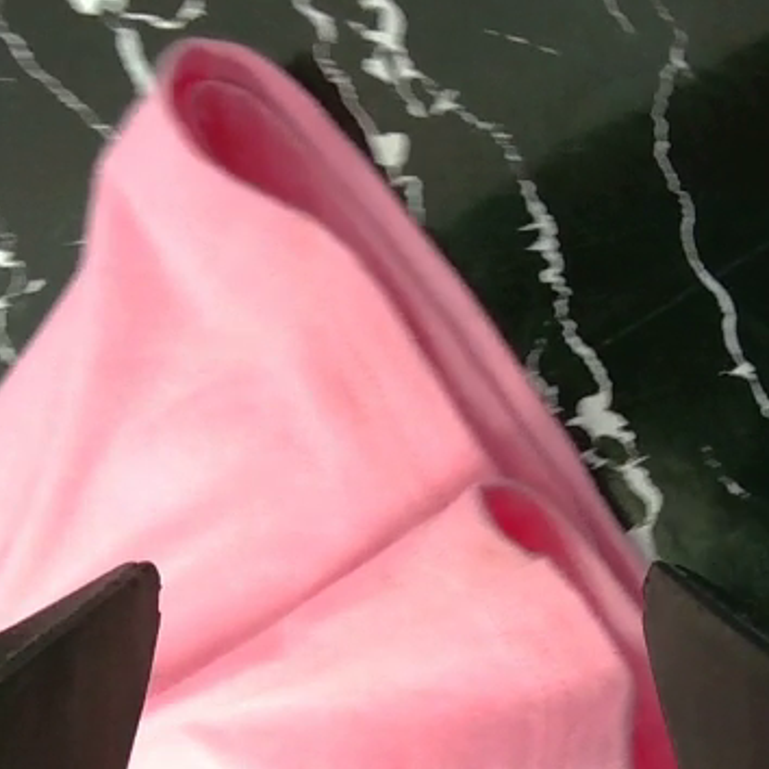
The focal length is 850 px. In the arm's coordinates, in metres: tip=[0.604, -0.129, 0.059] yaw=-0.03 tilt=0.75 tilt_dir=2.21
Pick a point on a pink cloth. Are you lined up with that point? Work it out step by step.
Pink cloth: at (402, 741)
Spot straight below the gripper: (475, 523)
Offset right in the picture: about -0.017 m
Offset up in the picture: about -0.059 m
Picture right, in the arm's axes = (cos(yaw), sin(yaw)) = (cos(-0.03), sin(-0.03)) = (1.000, -0.030)
Picture up, in the arm's axes = (-sin(yaw), cos(yaw)) = (0.030, 1.000)
Move = offset right * picture right + offset up * picture up = -0.017 * (1.000, -0.030) + (-0.059) * (0.030, 1.000) = (-0.019, -0.058) m
Target = tip + move = (0.604, -0.129) + (-0.019, -0.058) = (0.585, -0.187) m
Distance to move = sqrt((-0.019)^2 + (-0.058)^2) = 0.061 m
Lined up (within 0.02 m)? 0.061 >= 0.02, so no
